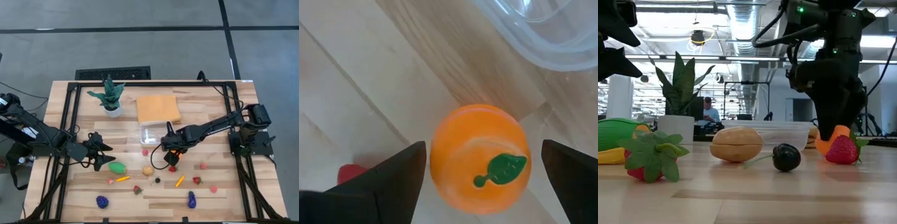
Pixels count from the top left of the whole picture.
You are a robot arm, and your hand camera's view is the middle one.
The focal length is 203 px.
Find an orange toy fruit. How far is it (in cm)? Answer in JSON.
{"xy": [479, 157], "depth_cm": 8.7}
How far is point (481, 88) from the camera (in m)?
0.125
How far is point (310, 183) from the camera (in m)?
0.150
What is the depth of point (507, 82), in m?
0.123
